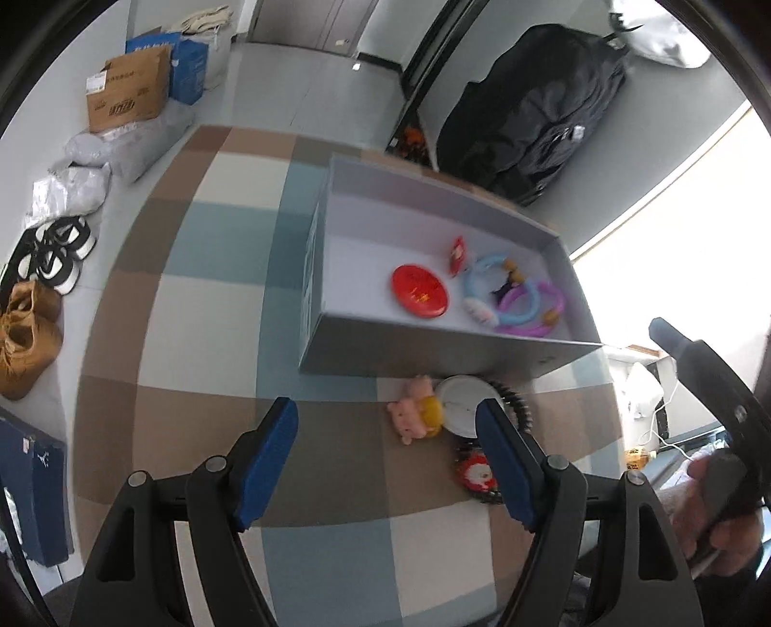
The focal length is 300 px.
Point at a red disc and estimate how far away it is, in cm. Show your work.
Location: (416, 286)
Endpoints: (396, 268), (442, 313)
Span in the image = √((442 − 396)² + (313 − 268)²) = 64 px
Real span ≈ 4.2 cm
Depth = focal length × real span ÷ span in the image = 300 × 4.2 ÷ 64 = 19.7 cm
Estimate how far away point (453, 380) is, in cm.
17.1
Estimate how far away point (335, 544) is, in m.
0.113
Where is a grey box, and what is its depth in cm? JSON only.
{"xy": [378, 218], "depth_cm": 17.9}
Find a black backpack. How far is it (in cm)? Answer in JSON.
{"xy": [515, 127], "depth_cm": 36.5}
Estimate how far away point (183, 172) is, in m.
0.162
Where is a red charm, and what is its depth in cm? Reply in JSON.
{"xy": [458, 247], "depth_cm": 20.1}
